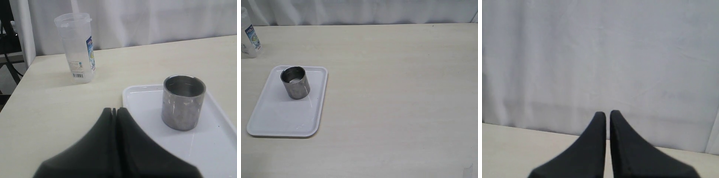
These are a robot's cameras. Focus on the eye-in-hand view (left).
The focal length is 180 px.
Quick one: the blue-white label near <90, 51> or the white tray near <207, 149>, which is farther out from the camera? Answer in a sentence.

That would be the blue-white label.

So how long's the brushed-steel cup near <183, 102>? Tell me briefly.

Around 0.102 metres, longest side.

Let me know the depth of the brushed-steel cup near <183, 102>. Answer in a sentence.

The depth is 0.304 metres.

